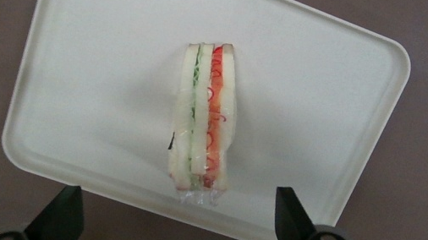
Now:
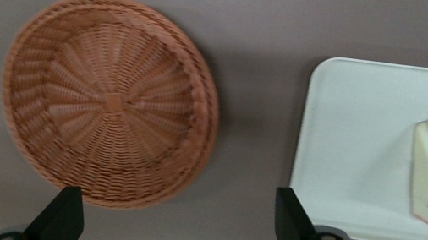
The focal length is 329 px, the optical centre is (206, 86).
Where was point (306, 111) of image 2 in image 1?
out of view
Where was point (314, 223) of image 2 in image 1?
[46, 164]
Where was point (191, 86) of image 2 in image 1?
out of view
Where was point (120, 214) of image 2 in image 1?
out of view
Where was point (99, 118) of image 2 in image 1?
out of view
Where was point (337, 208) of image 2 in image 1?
[79, 147]
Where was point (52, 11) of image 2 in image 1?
out of view
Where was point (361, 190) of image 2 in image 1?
[112, 127]
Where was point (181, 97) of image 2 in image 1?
out of view
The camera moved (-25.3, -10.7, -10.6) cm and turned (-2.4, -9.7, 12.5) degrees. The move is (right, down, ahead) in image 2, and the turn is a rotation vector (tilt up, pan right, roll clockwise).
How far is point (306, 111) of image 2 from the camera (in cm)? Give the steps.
Same point in image 1: out of view, so can't triangulate
Depth ≈ 44.9 cm
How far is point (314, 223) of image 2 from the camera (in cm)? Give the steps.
Same point in image 1: (46, 164)
Lens distortion: small
With the camera's turn undone = (46, 164) rotated by (2.4, 9.7, -12.5) degrees = (128, 170)
Disparity in x = 128 - 314 = -186 px
Pixels from centre = 128 - 206 = -78 px
Depth = (focal length · move right - pixels from centre · move ahead) / disparity = (329 · (-25.3) - (-78) · (-10.6)) / (-186) = (-8323.7 - 826.8) / (-186) = -9150.5 / (-186) = 49.2 cm
